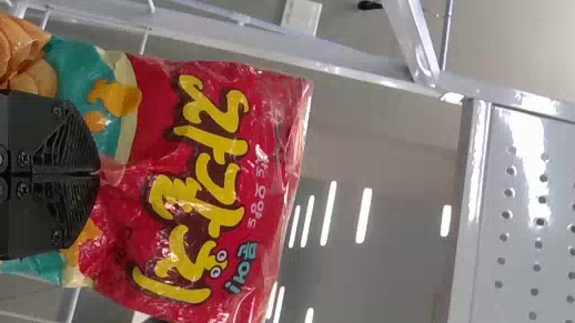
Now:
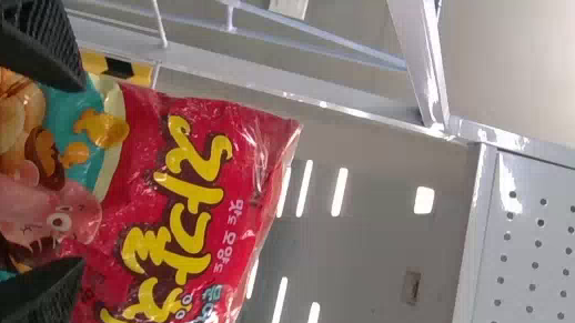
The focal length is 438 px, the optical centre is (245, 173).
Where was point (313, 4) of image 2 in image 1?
[324, 21]
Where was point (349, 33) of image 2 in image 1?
[359, 47]
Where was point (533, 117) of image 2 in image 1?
hidden
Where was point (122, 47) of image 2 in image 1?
[113, 15]
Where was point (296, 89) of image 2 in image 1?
[284, 49]
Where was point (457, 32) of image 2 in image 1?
[470, 43]
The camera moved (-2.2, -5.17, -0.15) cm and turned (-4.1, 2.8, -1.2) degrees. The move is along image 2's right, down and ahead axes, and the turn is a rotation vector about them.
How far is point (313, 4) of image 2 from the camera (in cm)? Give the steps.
Match in image 1: (324, 21)
Lens distortion: small
Without the rotation = (324, 21) rotated by (4.1, -2.8, 1.2) degrees = (307, -12)
Parallax in y = -12 - 4 = -16 px
Pixels from centre = -12 - 173 = -185 px
Depth = (focal length * move down - pixels from centre * move ahead) / parallax = (438 * (-5.17) - (-185) * (-0.15)) / (-16) = (-2264.46 - 27.75) / (-16) = -2292.21 / (-16) = 143.3 cm
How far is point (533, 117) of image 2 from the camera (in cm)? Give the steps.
Match in image 1: hidden, so can't triangulate
Estimated depth ≈ 142.2 cm
